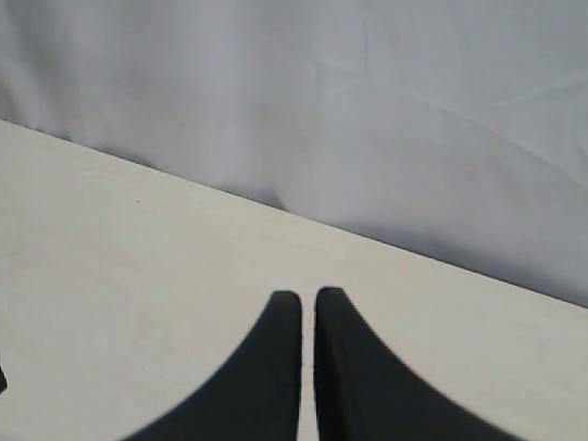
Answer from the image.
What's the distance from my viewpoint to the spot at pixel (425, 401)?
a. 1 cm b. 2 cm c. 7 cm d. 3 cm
c. 7 cm
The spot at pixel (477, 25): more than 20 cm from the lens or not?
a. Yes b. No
a. Yes
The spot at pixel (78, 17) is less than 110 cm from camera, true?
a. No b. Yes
b. Yes
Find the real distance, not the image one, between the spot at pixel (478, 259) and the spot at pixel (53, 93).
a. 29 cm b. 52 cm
b. 52 cm
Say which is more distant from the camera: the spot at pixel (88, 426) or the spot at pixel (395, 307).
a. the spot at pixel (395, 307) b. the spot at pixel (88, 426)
a. the spot at pixel (395, 307)
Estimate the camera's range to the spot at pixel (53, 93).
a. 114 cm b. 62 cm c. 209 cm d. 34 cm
b. 62 cm
